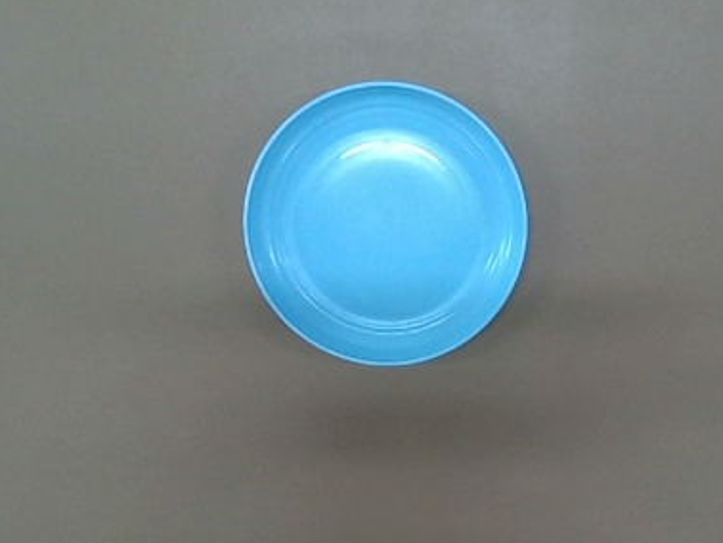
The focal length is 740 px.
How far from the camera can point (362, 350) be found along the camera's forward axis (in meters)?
0.541

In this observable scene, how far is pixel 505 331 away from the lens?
0.547 metres

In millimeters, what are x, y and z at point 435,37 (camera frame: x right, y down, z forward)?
(52, -161, 520)

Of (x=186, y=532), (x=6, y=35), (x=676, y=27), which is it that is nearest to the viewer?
(x=676, y=27)

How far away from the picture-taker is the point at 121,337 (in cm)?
57.9

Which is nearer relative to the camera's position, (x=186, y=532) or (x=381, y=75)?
(x=381, y=75)

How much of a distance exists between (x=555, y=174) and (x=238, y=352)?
27.0cm

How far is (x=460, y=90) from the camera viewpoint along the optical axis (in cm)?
52.4

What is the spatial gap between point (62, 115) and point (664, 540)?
0.558 meters

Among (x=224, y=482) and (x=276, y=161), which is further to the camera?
(x=224, y=482)

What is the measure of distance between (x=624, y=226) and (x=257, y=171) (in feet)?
0.864

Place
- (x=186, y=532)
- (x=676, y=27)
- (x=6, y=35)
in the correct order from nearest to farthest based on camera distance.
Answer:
(x=676, y=27) < (x=6, y=35) < (x=186, y=532)

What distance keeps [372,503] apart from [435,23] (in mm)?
362

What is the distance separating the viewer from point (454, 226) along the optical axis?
534 millimetres

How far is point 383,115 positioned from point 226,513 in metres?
0.334

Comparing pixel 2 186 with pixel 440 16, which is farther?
pixel 2 186

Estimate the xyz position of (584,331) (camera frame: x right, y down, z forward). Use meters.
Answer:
(0.167, 0.045, 0.540)

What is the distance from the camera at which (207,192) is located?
555 millimetres

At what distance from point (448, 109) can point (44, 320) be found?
342mm

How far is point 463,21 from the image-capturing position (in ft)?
1.694

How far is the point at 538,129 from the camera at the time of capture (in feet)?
1.712

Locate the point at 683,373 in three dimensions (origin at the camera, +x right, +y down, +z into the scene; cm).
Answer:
(24.4, 7.7, 53.7)

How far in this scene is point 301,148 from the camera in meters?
0.531
